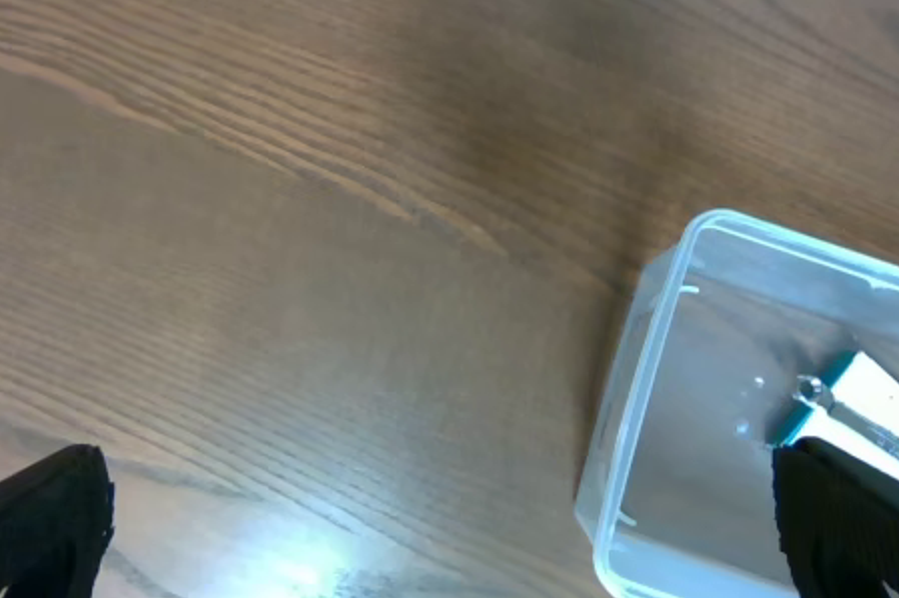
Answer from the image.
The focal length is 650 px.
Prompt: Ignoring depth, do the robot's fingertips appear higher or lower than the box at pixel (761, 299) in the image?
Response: lower

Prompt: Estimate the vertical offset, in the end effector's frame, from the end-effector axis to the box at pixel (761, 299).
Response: down 0.138 metres

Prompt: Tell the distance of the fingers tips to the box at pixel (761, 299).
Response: about 0.359 metres

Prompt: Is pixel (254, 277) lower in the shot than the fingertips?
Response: no

